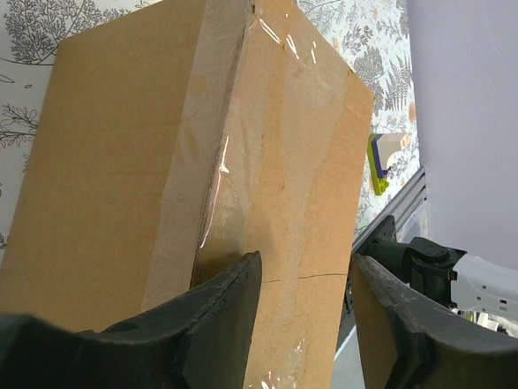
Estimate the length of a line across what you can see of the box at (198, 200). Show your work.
Actual size ≈ 18.5 cm
Opposite edges: (26, 174), (353, 224)
Apparent size = sqrt((353 - 26)^2 + (224 - 174)^2) = 331 px
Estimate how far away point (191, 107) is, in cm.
13.9
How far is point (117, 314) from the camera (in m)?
0.143
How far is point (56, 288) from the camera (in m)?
0.170
